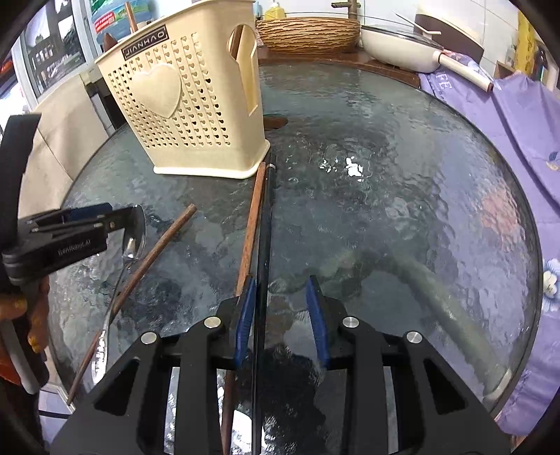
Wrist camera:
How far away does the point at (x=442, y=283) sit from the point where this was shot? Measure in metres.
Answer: 0.12
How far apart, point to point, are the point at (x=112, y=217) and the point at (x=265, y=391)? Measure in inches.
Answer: 7
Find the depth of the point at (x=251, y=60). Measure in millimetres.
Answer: 134
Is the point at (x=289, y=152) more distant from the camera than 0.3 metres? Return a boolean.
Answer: False
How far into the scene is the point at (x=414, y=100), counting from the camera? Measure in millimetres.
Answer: 301
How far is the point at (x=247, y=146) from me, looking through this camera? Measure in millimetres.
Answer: 174
